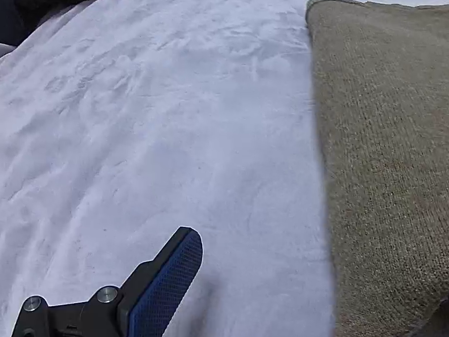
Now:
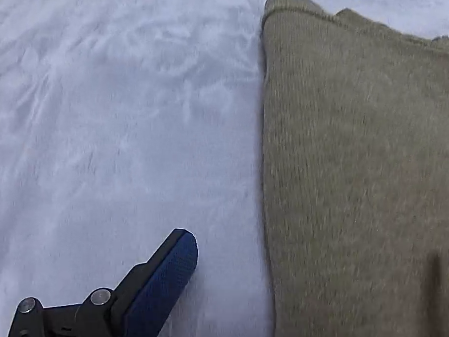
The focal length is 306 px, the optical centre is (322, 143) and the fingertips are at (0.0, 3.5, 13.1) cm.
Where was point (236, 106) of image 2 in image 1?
[291, 67]
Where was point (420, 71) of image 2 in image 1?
[431, 25]
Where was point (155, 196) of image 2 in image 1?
[232, 122]
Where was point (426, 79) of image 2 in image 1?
[438, 29]
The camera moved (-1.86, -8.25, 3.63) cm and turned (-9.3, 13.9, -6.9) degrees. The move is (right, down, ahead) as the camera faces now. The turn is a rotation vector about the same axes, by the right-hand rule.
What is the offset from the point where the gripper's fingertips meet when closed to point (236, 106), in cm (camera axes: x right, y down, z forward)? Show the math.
In image 1: (291, 67)
Lens distortion: small
With the camera's turn undone = (291, 67) rotated by (9.3, -13.9, 6.9) degrees = (222, -3)
Shift in y = -3 - 106 = -109 px
Pixels from centre = -3 - 143 = -146 px
Depth = (focal length * move down - pixels from centre * move ahead) / shift = (306 * (-8.25) - (-146) * 3.63) / (-109) = (-2524.5 - (-529.98)) / (-109) = -1994.52 / (-109) = 18.3 cm
Right of the camera ≈ -5.3 cm
Down from the camera ≈ -2.3 cm
Offset = (right, down, depth) - fingertips = (-5.3, -2.3, 18.3) - (0.0, 3.5, 13.1) = (-5.3, -5.8, 5.2) cm
Is that point where the fingertips would close? no
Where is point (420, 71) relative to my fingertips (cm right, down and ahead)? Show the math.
In image 1: (431, 25)
Lens distortion: too large to triangulate
Depth by eye ≈ 19.9 cm
Right of the camera ≈ 6.7 cm
Down from the camera ≈ -4.9 cm
Offset = (right, down, depth) - fingertips = (6.7, -4.9, 19.9) - (0.0, 3.5, 13.1) = (6.7, -8.4, 6.8) cm
Is that point where the fingertips would close? no
